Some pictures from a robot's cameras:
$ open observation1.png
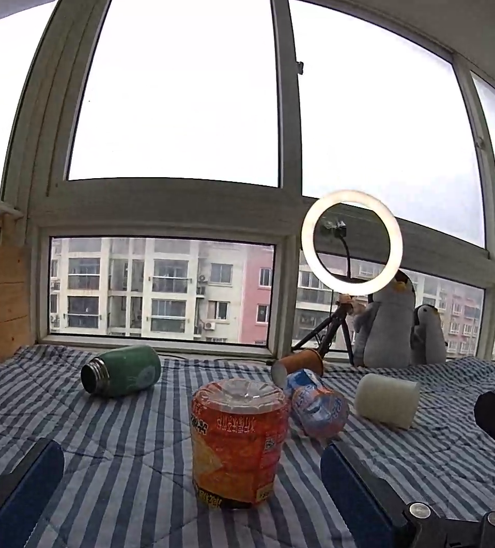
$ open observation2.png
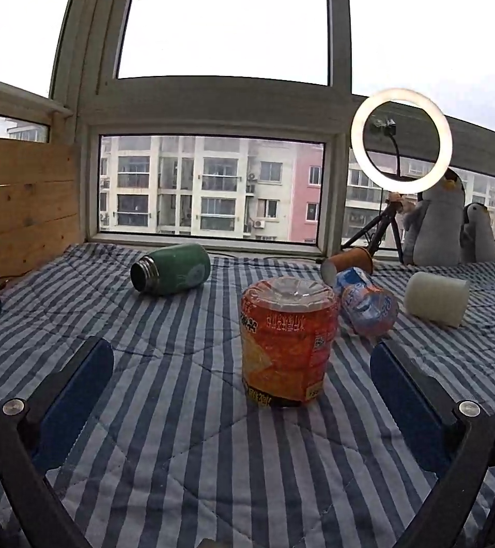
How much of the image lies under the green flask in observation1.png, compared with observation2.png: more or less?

less

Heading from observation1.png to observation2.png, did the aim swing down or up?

down

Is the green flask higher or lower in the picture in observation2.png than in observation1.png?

higher

